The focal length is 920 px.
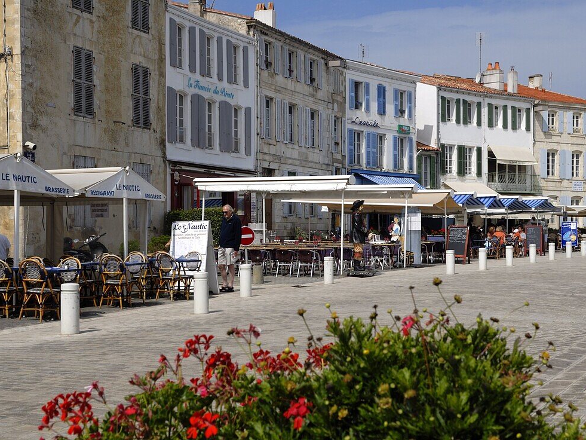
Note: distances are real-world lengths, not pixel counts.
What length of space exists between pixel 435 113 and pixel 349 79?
895 centimetres

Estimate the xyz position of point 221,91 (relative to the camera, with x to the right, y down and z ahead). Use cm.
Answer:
(-272, -486, 3476)

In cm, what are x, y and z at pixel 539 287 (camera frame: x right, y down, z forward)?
(506, 138, 1872)

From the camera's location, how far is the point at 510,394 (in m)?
3.15

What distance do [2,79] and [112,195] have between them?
856cm

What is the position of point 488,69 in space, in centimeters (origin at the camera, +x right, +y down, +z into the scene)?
(1295, -1000, 6053)

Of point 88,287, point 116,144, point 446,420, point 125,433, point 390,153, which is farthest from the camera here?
point 390,153

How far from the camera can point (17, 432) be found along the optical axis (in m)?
6.05

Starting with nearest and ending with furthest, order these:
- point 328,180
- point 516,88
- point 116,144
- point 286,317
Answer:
point 286,317 < point 328,180 < point 116,144 < point 516,88

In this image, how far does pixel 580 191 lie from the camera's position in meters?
60.2

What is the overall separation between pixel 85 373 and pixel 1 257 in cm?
1025

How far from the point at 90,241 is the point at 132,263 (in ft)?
19.4

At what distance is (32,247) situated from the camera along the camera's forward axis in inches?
937

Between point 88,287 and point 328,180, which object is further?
point 328,180

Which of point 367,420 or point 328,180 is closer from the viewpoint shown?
point 367,420

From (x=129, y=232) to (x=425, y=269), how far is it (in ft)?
30.8

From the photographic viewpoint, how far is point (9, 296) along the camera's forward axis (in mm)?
14264

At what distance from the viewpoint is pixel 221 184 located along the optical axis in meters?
23.7

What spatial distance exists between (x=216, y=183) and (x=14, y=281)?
1008cm

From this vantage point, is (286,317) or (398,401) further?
(286,317)

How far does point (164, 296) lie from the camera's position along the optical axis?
1815cm

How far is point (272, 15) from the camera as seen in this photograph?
41426 millimetres

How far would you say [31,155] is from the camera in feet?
78.5
